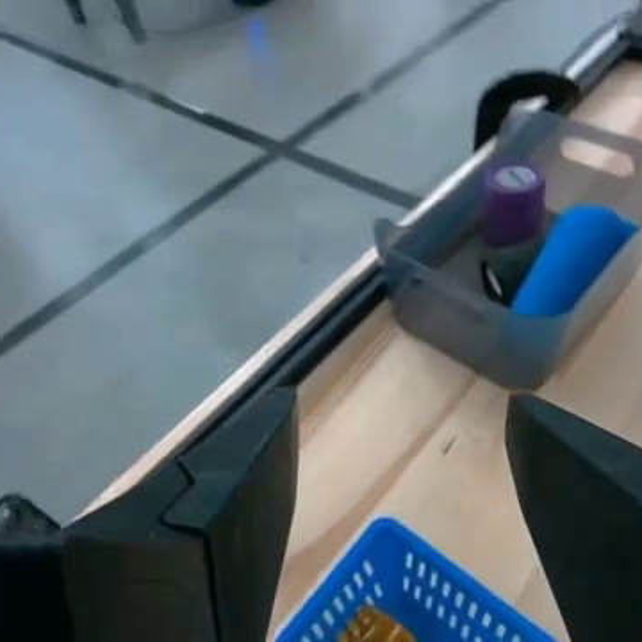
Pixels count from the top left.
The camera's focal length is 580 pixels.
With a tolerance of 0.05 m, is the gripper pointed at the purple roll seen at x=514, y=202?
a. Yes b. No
b. No
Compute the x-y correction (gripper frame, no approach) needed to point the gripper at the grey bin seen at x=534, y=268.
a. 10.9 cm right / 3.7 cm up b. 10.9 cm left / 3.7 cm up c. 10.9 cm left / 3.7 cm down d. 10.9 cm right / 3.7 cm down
d. 10.9 cm right / 3.7 cm down
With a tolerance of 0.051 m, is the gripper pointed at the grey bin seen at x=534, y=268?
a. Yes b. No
b. No
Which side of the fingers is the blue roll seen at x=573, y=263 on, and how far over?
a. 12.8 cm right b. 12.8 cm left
a. 12.8 cm right
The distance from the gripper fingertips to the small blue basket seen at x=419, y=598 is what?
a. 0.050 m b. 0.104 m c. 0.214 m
c. 0.214 m
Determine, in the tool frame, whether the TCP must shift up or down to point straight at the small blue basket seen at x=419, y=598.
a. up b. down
b. down
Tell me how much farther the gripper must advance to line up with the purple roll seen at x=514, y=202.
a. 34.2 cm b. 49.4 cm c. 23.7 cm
a. 34.2 cm
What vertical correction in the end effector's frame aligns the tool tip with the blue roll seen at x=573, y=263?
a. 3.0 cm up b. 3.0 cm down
b. 3.0 cm down
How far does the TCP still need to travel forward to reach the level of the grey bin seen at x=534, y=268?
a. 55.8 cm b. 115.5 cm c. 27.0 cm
c. 27.0 cm
